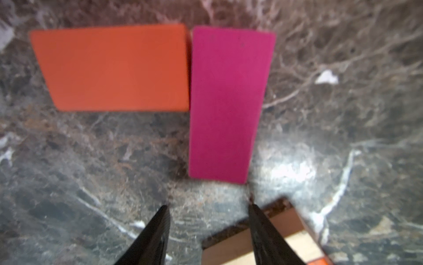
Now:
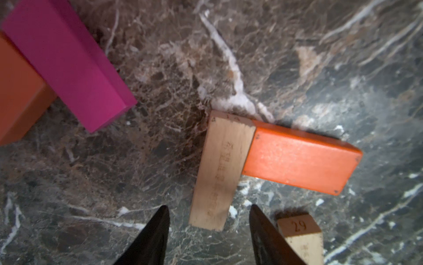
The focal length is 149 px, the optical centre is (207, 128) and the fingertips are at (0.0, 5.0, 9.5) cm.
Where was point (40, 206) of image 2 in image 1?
[44, 168]
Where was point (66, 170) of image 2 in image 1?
[108, 161]
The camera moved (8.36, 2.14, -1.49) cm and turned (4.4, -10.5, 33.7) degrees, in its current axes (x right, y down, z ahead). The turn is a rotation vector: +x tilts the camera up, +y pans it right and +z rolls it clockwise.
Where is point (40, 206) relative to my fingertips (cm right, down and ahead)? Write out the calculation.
In image 1: (44, 168)
Lens distortion: small
Without the rotation = (44, 168) rotated by (-4.4, 10.5, -33.7) degrees = (133, 242)
Shift in x = 133 − 40 = 93 px
Pixels from centre = 133 − 207 = -74 px
Depth = (focal length × move right − pixels from centre × move ahead) ÷ shift = (149 × 8.36 − (-74) × (-1.49)) ÷ 93 = (1245.64 − 110.26) ÷ 93 = 1135.38 ÷ 93 = 12.2 cm
Right of the camera ≈ -13.8 cm
Down from the camera ≈ 6.1 cm
Offset = (right, down, depth) − fingertips = (-13.8, 6.1, 12.2) − (0.0, 5.0, 9.5) = (-13.8, 1.1, 2.7) cm
Between the fingers? no
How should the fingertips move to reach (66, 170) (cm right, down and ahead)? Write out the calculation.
In image 1: (108, 161)
Lens distortion: small
Without the rotation = (108, 161) rotated by (-4.4, 10.5, -33.7) degrees = (175, 209)
Shift in x = 175 − 66 = 109 px
Pixels from centre = 175 − 207 = -32 px
Depth = (focal length × move right − pixels from centre × move ahead) ÷ shift = (149 × 8.36 − (-32) × (-1.49)) ÷ 109 = (1245.64 − 47.68) ÷ 109 = 1197.96 ÷ 109 = 11.0 cm
Right of the camera ≈ -10.5 cm
Down from the camera ≈ 2.9 cm
Offset = (right, down, depth) − fingertips = (-10.5, 2.9, 11.0) − (0.0, 5.0, 9.5) = (-10.5, -2.1, 1.5) cm
Between the fingers? no
